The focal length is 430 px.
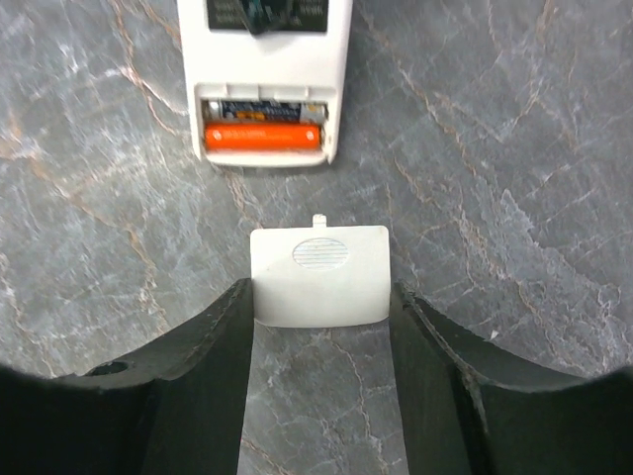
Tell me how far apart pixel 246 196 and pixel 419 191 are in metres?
0.073

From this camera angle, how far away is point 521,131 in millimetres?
181

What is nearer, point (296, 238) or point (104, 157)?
point (296, 238)

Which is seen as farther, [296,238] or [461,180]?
[461,180]

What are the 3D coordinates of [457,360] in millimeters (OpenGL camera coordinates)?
(26, -23, -78)

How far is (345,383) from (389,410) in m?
0.022

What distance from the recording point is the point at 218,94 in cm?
14.5

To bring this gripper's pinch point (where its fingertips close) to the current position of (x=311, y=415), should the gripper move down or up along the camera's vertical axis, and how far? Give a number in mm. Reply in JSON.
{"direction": "down", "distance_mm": 57}

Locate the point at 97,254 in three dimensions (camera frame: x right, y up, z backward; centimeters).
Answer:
(-8.9, -0.7, -17.6)

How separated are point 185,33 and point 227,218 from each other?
0.235 ft

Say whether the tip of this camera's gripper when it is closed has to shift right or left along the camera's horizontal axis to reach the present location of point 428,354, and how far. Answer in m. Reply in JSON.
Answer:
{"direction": "right", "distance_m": 0.021}

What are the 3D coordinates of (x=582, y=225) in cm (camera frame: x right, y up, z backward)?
(11.5, 0.5, -18.1)

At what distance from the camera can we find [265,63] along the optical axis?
0.459 feet

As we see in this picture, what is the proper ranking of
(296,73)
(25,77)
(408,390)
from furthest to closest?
(25,77) > (296,73) > (408,390)

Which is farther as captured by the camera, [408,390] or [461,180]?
[461,180]

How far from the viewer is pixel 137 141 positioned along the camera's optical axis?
6.97 inches

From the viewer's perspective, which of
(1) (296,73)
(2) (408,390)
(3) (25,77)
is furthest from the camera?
(3) (25,77)

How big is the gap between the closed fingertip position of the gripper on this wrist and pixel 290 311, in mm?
14

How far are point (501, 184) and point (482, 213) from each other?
0.015 meters

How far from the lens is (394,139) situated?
18.0cm

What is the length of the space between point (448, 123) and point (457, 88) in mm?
15

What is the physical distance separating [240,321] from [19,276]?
0.117 metres

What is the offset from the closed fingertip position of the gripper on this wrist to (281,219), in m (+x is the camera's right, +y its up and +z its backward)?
(-0.017, 0.025, -0.029)

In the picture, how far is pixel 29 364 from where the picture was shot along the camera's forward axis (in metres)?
0.175

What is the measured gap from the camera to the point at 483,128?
18.1 cm

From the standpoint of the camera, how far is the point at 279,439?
177 millimetres

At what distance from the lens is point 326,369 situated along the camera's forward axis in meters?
0.178
